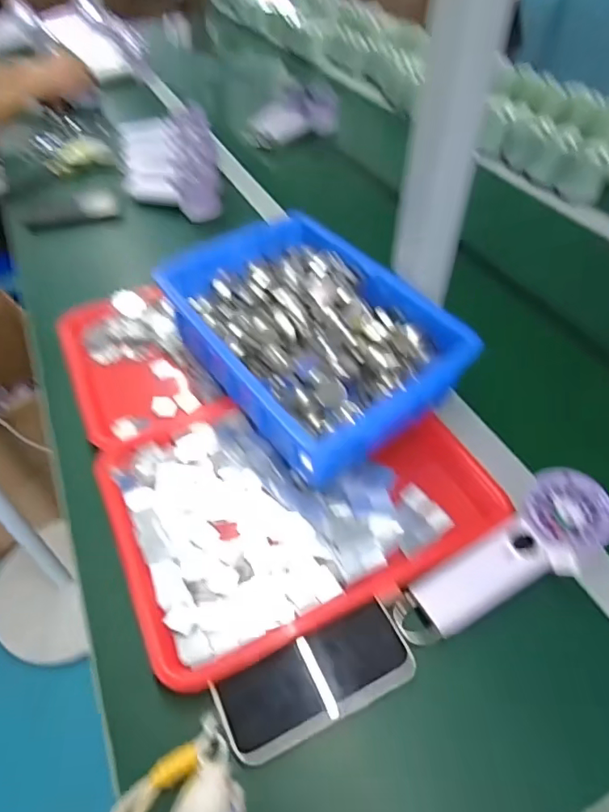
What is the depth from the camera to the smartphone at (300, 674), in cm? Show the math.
Edges: (225, 732), (400, 634)
Physical size parallel to the image plane ≈ 15.4 cm
Apparent size = √((400 - 225)² + (732 - 634)²) = 201 px
Focal length ≈ 510 px
Depth = focal length · physical size / apparent size = 510 · 15.4 / 201 = 39.1 cm
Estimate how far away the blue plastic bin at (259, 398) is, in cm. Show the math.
Edges: (225, 233), (400, 432)
Physical size parallel to the image plane ≈ 29.0 cm
Apparent size = √((400 - 225)² + (432 - 233)²) = 265 px
Depth = focal length · physical size / apparent size = 510 · 29.0 / 265 = 55.8 cm
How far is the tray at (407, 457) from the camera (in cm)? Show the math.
Edges: (149, 664), (500, 485)
Physical size parallel to the image plane ≈ 38.3 cm
Apparent size = √((500 - 149)² + (664 - 485)²) = 394 px
Depth = focal length · physical size / apparent size = 510 · 38.3 / 394 = 49.6 cm
